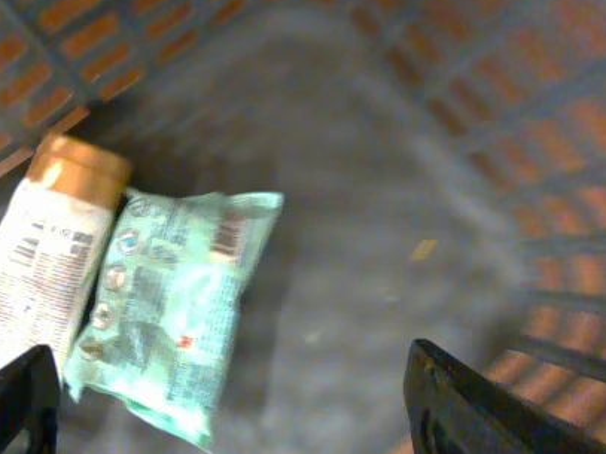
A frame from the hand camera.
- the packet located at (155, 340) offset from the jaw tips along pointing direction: 9.8 cm
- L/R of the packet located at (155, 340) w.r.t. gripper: left
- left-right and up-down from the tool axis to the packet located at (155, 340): 3.6 cm left; 8.1 cm down
